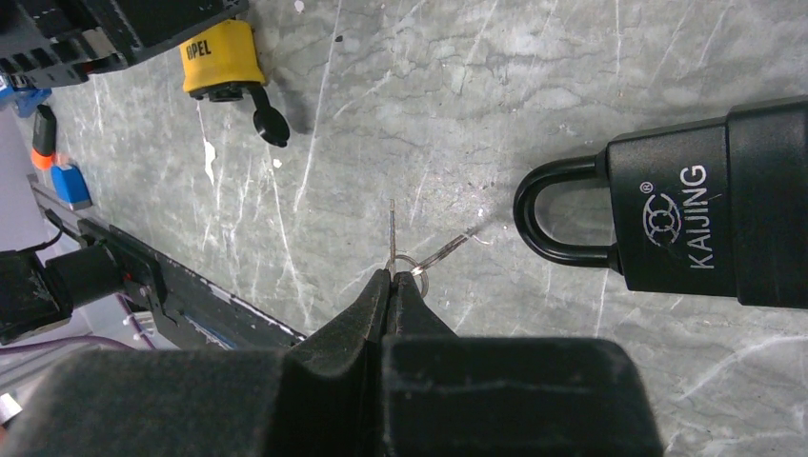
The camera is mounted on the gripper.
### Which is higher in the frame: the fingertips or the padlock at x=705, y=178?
the padlock at x=705, y=178

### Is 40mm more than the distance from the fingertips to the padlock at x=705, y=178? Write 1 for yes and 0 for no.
0

